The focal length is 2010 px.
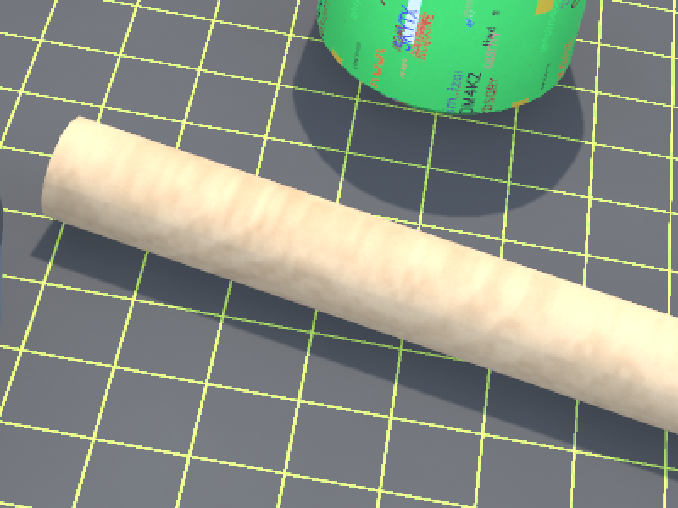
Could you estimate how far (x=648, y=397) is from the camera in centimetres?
44.1

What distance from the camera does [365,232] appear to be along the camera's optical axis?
1.482ft

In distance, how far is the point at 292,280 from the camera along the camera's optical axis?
1.487ft

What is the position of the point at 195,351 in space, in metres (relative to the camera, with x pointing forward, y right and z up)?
(0.455, -0.032, -0.022)

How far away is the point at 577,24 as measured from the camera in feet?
1.697

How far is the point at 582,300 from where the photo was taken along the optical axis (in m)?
0.446

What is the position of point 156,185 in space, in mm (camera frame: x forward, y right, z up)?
(456, -41, 16)

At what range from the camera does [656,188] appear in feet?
1.682

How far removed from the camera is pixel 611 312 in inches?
17.49

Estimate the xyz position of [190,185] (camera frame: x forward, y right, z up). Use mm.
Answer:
(456, -34, 16)

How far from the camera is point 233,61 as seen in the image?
1.725ft

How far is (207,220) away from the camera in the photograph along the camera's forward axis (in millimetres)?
454
